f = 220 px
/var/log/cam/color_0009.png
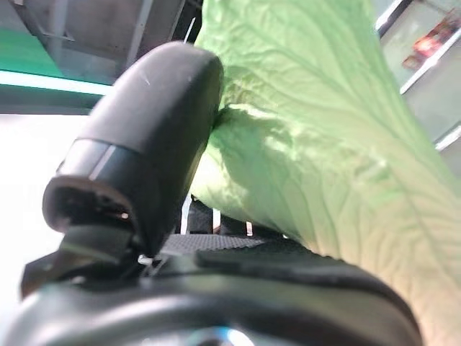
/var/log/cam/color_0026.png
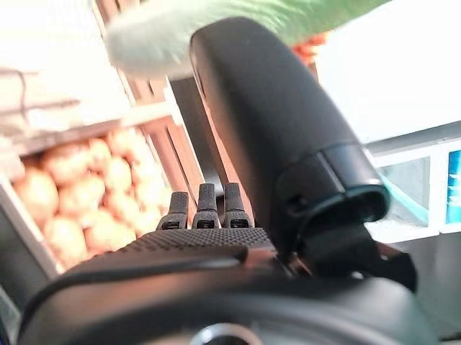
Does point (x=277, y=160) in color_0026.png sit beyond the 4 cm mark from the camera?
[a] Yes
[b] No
a
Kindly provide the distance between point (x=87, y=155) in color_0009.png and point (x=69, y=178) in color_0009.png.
0.7 cm
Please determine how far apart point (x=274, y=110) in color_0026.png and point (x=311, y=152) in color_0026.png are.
1.6 cm
